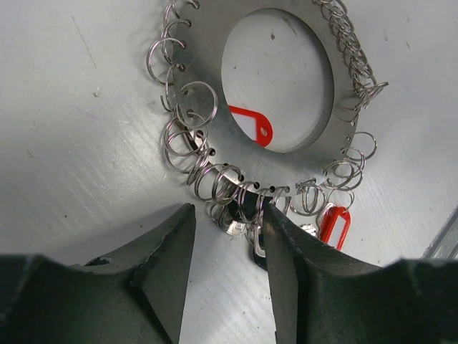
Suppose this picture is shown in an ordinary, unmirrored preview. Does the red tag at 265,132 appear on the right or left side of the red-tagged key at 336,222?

left

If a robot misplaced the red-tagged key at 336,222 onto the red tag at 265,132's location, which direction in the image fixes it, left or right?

right

